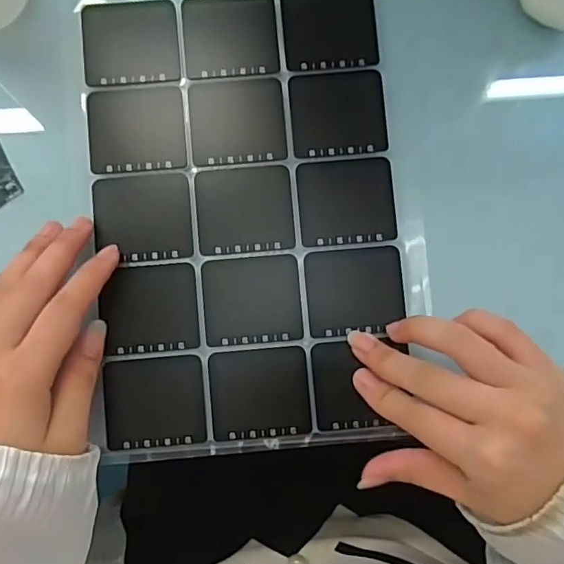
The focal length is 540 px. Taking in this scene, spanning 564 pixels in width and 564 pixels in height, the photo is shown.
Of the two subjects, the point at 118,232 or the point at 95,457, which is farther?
the point at 118,232

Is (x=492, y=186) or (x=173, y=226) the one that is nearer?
(x=173, y=226)

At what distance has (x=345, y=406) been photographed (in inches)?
11.73

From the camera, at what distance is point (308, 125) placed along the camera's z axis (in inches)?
12.62

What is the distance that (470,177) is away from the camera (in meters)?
0.566

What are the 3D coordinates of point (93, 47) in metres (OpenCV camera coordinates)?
(-0.112, -0.138, 0.328)

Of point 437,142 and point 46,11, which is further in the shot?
point 437,142

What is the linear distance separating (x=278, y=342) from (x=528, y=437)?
137 millimetres

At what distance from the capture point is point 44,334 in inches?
10.30

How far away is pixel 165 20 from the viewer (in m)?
0.331

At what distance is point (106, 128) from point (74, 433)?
0.175 meters

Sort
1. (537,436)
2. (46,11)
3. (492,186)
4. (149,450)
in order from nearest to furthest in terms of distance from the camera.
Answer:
1. (537,436)
2. (149,450)
3. (46,11)
4. (492,186)

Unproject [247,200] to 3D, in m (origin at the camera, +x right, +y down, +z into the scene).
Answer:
(-0.020, -0.047, 0.316)

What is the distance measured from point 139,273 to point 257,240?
0.070 metres

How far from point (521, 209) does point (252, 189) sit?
1.098 ft

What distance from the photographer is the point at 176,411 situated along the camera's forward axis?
29.7cm

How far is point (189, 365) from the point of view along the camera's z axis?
0.301 metres

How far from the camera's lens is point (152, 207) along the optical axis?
12.39 inches

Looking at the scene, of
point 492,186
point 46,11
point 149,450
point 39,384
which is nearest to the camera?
point 39,384

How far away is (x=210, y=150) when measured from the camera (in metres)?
0.319

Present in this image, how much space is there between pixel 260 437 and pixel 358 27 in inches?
9.75

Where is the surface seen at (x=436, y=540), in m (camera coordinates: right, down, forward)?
(0.123, 0.206, 0.411)
